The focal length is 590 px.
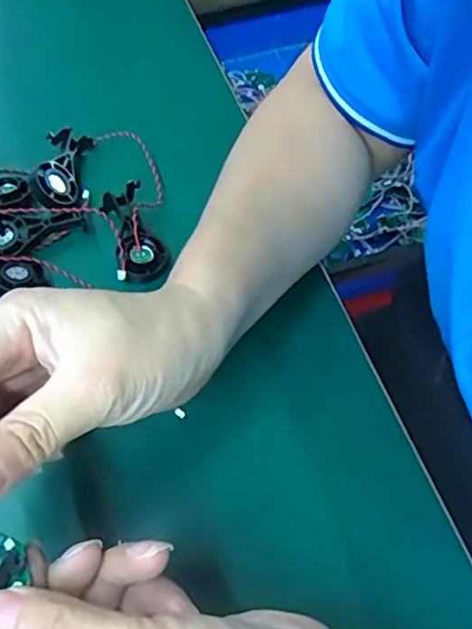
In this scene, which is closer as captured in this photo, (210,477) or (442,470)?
(210,477)

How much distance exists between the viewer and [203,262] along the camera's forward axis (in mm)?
250

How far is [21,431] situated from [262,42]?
2.587 feet

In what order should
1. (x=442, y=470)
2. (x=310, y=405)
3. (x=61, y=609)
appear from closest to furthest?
(x=61, y=609) < (x=310, y=405) < (x=442, y=470)

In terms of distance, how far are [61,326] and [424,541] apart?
188 mm

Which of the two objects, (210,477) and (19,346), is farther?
(210,477)

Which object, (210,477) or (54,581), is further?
(210,477)

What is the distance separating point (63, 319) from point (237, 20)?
733mm

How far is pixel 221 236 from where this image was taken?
0.264 metres

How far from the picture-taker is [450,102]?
28.6cm

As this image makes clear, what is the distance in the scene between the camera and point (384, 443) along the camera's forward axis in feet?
0.960

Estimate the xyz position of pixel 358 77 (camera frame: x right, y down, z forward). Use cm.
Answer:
(6.2, -12.0, 31.2)

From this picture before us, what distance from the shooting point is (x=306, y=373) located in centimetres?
31.2

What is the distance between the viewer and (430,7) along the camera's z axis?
0.874 ft

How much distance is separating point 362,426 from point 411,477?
0.107ft

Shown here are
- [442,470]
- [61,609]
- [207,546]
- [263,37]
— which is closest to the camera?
[61,609]

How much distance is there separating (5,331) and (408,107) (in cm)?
22.3

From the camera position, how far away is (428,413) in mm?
386

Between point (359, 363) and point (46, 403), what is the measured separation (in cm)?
17.9

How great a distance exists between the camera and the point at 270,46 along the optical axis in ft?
2.805

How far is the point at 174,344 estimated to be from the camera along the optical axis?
0.708ft

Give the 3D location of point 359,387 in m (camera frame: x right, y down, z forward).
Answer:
(0.064, 0.039, 0.308)

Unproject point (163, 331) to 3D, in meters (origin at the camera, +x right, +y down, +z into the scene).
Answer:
(-0.027, 0.007, 0.215)
